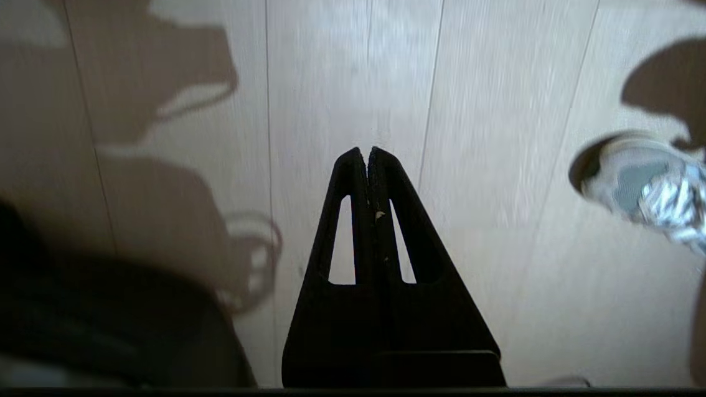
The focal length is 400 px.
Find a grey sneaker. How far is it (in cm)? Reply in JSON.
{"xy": [656, 186], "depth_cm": 54.7}
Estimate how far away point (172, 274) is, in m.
0.559
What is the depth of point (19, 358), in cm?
28.3
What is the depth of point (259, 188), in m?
0.532
